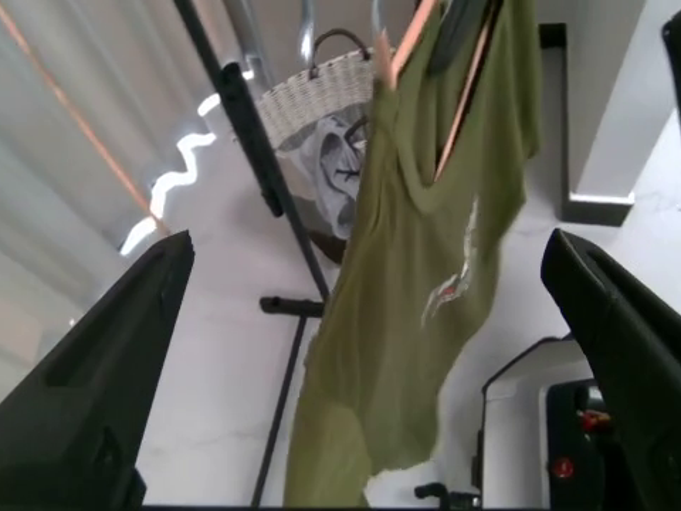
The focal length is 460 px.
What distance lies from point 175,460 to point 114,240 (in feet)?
2.17

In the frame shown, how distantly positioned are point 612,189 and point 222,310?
1.04 metres

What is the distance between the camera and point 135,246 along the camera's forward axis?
142.8 cm

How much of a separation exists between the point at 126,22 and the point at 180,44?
0.22 metres

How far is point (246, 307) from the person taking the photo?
1270 mm

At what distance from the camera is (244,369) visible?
46.20 inches

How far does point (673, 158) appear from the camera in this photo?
1245mm

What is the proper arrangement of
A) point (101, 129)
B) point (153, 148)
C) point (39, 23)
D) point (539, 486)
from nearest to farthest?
point (539, 486) < point (39, 23) < point (101, 129) < point (153, 148)

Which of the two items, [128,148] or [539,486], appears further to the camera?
[128,148]

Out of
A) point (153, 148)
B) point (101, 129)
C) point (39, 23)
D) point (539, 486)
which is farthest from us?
point (153, 148)

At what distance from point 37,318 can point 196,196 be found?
598 millimetres

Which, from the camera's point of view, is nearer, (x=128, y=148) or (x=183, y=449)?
(x=183, y=449)

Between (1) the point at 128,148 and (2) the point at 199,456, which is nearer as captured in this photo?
(2) the point at 199,456

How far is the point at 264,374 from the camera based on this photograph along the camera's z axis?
1.16m

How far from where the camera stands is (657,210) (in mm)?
1178

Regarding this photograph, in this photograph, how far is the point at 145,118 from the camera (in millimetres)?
1390

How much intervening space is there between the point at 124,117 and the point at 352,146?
825mm

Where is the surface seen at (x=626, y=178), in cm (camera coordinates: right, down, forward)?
(65.6, -17.7, 106.2)

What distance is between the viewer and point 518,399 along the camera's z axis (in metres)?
0.80

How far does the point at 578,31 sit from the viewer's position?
1.28 m

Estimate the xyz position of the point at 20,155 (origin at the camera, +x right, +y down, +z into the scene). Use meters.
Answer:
(-0.713, -0.223, 1.001)

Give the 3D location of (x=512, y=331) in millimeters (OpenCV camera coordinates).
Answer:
(406, 180, 1090)

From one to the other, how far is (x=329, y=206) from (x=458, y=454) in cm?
59.5
